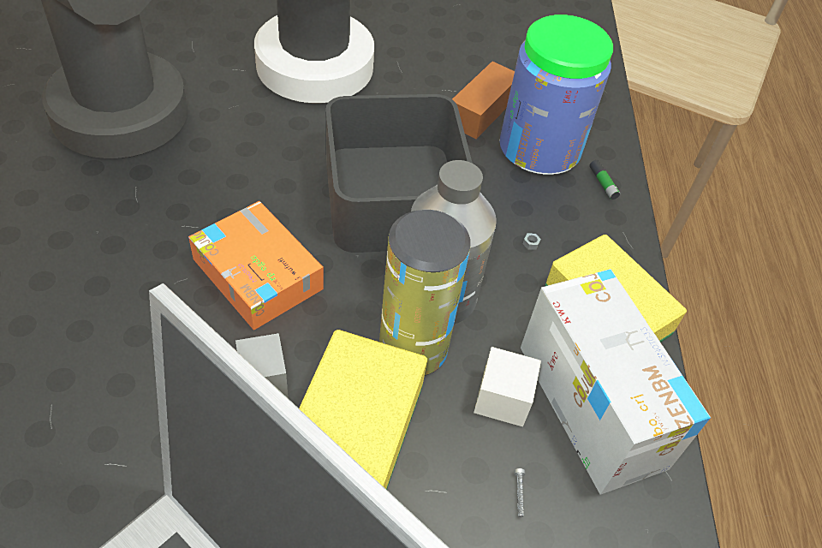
1. Is it the case that the can at (424, 283) is closer to the camera than the box at (257, 264)? Yes or no?
yes
2. How big is the depth gap between the sponge at (366, 399) and point (265, 536)? Measure in m. Tell me briefly.
About 0.112 metres further away.
3. What is the depth value of point (545, 163)? Measure in m. Tell me briefly.
Looks like 0.717 metres.
4. Please estimate how far the can at (424, 283) lies from the box at (257, 264). Measure in m. Answer in a sentence.
I'd say 0.169 metres.
5. How far does point (790, 324) lie from the point of view of this shot? Measure in m. Answer in a sentence.
It's roughly 1.855 metres from the lens.
